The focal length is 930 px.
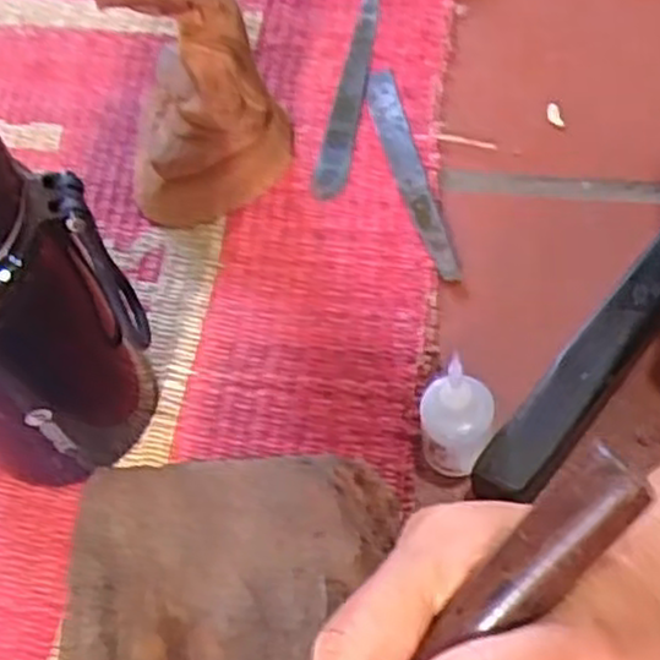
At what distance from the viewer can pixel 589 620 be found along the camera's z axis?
21.3cm

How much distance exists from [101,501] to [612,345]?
0.255 metres

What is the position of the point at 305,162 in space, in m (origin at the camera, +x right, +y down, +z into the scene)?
(-0.015, -0.107, 0.594)

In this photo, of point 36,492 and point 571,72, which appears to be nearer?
point 36,492

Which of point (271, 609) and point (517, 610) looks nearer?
point (517, 610)

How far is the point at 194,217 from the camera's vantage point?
0.574m

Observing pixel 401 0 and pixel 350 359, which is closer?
pixel 350 359

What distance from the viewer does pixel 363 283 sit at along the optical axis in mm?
543

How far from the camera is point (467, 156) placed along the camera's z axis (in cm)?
57.8

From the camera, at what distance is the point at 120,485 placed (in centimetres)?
39.6

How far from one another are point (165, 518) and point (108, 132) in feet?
1.052

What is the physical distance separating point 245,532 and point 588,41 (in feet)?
1.424

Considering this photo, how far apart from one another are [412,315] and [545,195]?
0.120m

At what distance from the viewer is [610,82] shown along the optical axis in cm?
60.8

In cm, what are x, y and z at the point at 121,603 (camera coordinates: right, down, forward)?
(-8.2, 10.7, 37.0)

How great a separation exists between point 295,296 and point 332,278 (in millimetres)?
24

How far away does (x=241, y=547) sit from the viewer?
0.374m

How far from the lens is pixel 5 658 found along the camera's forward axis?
457 millimetres

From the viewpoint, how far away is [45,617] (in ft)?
1.531

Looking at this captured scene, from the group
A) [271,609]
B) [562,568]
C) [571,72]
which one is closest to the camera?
[562,568]

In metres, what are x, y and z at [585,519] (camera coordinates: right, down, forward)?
(0.058, 0.043, 0.210)

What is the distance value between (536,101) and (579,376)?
21.9 centimetres

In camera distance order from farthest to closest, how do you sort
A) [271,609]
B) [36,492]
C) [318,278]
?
[318,278]
[36,492]
[271,609]
